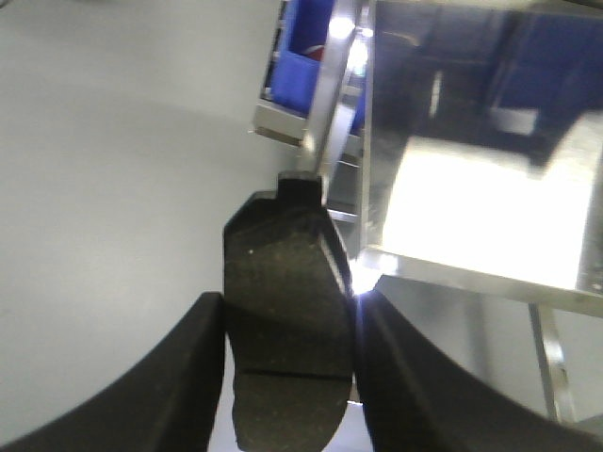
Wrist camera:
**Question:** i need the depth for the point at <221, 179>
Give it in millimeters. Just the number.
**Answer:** 1439

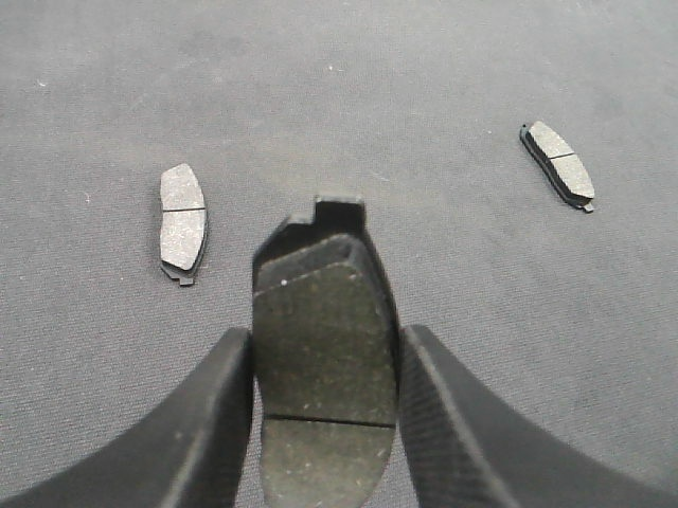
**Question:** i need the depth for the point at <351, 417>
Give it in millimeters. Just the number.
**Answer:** 117

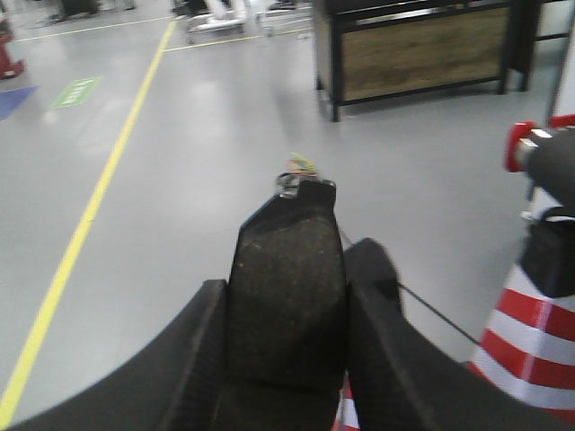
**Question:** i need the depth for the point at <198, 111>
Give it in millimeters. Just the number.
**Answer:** 3292

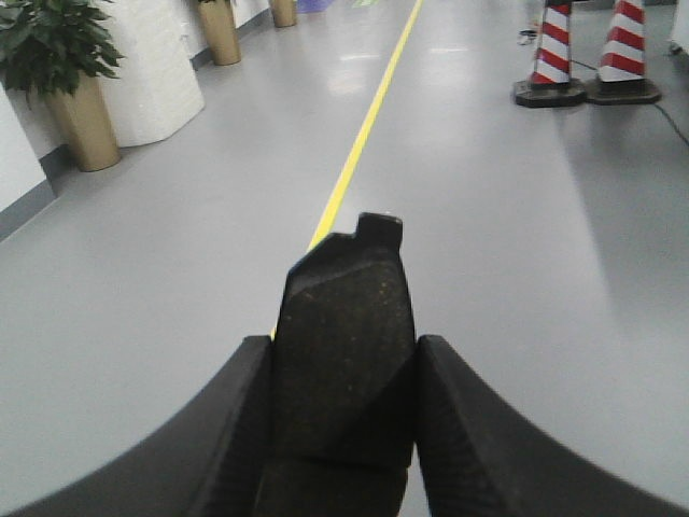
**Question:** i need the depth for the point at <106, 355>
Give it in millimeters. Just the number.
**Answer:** 1671

